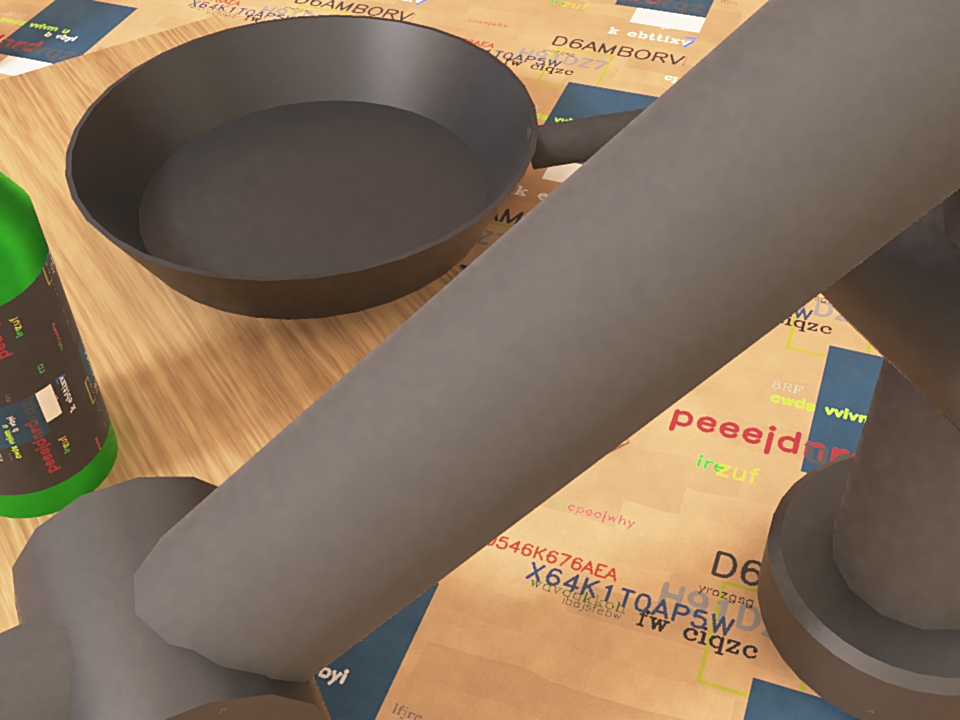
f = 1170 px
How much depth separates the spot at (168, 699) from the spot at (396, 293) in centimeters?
25.1

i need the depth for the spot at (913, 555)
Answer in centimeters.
37.3

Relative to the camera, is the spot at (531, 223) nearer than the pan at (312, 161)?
Yes.

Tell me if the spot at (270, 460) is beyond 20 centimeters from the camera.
Yes.

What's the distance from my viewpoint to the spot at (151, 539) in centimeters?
35.1

